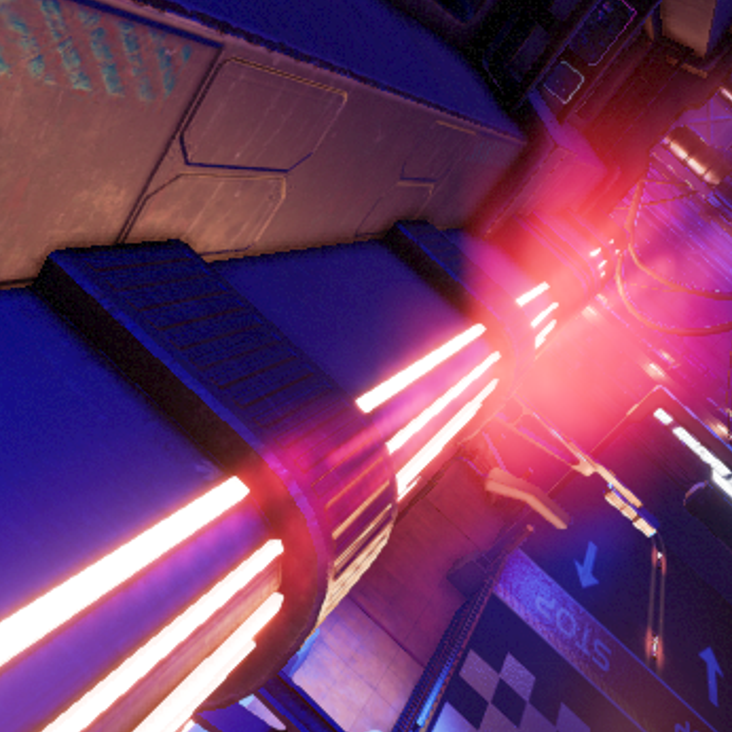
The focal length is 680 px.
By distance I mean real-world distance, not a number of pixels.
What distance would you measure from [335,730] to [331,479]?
2192 millimetres

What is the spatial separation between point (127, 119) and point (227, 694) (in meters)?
1.27

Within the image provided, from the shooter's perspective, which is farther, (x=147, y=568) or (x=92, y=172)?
(x=92, y=172)

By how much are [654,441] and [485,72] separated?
119 feet

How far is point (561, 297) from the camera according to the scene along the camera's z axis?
14.6ft

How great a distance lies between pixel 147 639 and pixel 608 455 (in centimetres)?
3196

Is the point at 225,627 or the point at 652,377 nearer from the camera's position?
the point at 225,627

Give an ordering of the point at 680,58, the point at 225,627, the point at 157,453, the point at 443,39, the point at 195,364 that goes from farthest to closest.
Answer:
1. the point at 680,58
2. the point at 443,39
3. the point at 195,364
4. the point at 157,453
5. the point at 225,627

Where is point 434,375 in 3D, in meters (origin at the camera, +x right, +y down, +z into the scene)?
(0.26, 0.03, 2.43)

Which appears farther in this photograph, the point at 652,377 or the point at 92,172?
the point at 652,377

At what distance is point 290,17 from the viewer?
1.76 m

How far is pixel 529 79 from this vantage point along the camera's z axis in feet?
12.2

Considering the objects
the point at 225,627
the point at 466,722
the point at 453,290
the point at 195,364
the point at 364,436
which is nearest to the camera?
the point at 225,627

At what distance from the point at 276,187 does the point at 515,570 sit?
19.1 m

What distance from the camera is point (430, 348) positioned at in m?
2.57

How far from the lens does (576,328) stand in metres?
38.2

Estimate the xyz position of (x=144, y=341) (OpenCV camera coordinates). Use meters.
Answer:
(-0.44, -0.05, 1.50)

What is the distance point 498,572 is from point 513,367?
56.0 ft

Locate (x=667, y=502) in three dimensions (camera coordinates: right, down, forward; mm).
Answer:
(14599, 6578, 30569)

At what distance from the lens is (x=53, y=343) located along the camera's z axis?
1487mm

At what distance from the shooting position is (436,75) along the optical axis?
283cm

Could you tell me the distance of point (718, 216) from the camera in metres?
15.0

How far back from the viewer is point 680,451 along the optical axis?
3645 cm
